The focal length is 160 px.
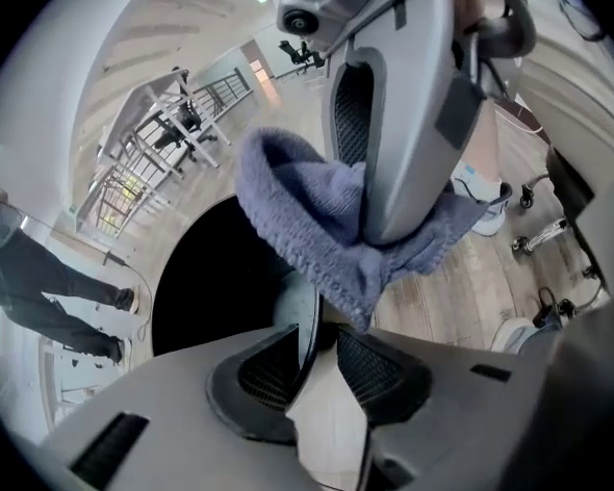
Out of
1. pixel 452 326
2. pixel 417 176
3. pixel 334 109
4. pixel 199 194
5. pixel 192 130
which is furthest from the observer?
pixel 192 130

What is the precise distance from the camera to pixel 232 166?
0.876 meters

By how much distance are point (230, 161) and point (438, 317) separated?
49.56 inches

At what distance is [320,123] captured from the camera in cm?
72.7

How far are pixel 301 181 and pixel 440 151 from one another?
0.061m

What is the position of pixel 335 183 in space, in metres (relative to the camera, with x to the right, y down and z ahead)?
(0.013, -0.029, 0.070)

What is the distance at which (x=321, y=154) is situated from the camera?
1.871ft

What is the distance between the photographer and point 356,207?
7.2 centimetres

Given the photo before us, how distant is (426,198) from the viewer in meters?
0.063

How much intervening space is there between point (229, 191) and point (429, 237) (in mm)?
838

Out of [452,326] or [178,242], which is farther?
[452,326]

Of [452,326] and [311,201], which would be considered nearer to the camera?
[311,201]

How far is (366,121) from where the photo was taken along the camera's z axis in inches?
3.66

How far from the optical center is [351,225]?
78 millimetres

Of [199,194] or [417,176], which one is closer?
[417,176]

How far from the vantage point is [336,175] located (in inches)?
2.83

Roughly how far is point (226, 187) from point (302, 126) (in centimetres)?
54.8

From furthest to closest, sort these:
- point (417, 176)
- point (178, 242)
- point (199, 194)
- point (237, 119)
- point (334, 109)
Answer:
point (237, 119)
point (199, 194)
point (178, 242)
point (334, 109)
point (417, 176)

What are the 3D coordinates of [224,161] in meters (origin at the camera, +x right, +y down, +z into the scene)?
(-0.604, -0.606, 1.001)

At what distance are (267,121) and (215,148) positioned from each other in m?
0.641

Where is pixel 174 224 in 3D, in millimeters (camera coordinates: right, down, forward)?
(-914, -149, 909)

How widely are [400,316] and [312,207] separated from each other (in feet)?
0.955

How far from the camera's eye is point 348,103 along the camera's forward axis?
0.087m
